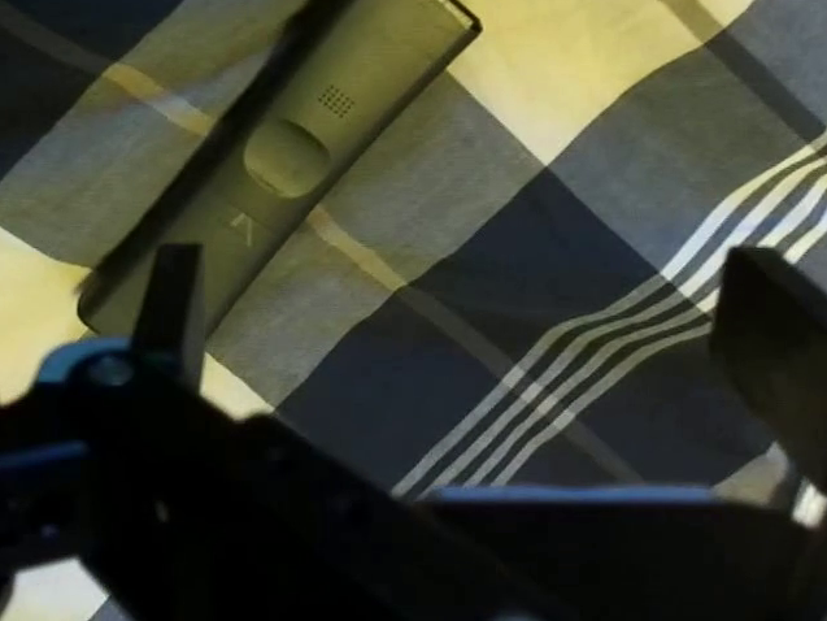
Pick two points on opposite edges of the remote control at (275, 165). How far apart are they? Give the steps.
Real span ≈ 4.6 cm
Edge pixels: (222, 119), (316, 202)
Span in the image = √((316 - 222)² + (202 - 119)²) = 125 px
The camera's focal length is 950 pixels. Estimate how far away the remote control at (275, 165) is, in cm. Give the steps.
Depth = focal length × real span / span in the image = 950 × 4.6 / 125 = 35.0 cm
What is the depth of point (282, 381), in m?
0.389
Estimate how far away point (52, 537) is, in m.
0.115
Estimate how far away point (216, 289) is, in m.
0.358
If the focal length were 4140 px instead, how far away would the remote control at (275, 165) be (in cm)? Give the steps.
Depth = focal length × real span / span in the image = 4140 × 4.6 / 125 = 152.4 cm
